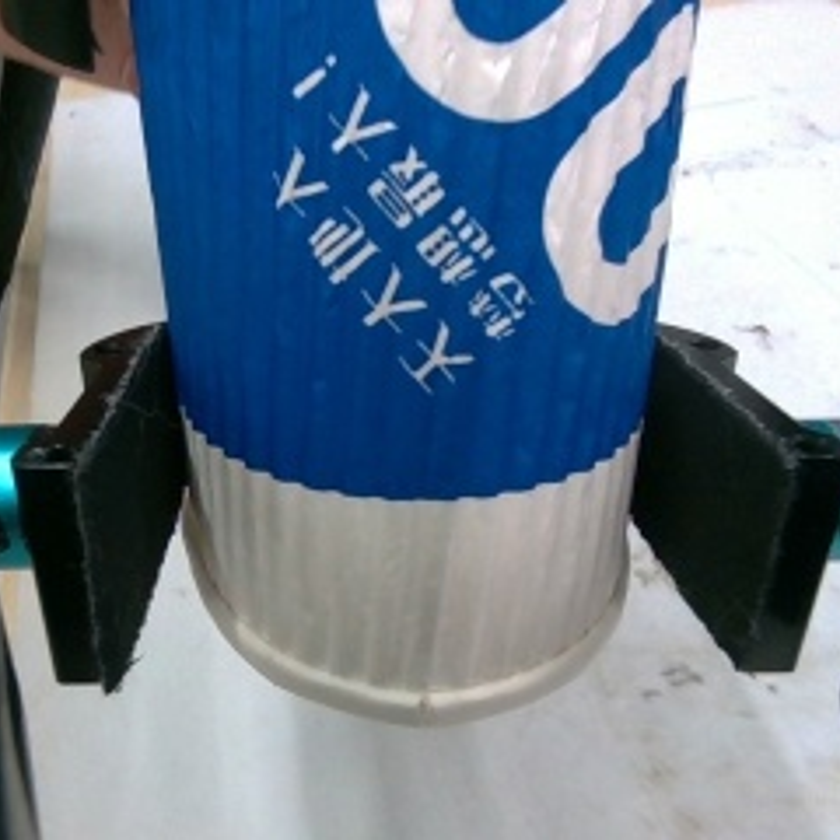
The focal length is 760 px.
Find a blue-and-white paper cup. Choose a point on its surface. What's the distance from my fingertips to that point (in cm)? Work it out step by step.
Where the fingertips would meet: at (398, 477), depth ≈ 11.2 cm
Blue-and-white paper cup: at (414, 148), depth ≈ 7.0 cm
Ahead = object depth − fingertip depth = 7.0 − 11.2 = -4.2 cm
Right of the fingertips ≈ -0.2 cm
Down from the fingertips ≈ -3.3 cm
Straight-line distance = √(ahead² + right² + down²) = √((-4.2)² + (-0.2)² + (-3.3)²) = 5.3 cm
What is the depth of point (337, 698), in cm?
9.1
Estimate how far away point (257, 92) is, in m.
0.070
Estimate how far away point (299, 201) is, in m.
0.073
